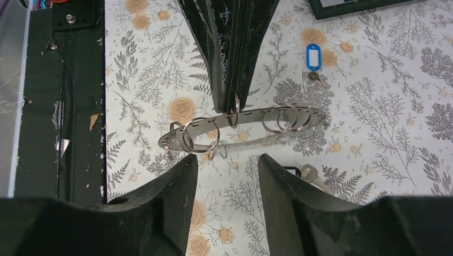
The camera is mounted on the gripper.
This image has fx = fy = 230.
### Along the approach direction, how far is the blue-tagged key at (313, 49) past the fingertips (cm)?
25.0 cm

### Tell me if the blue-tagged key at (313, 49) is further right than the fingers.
yes

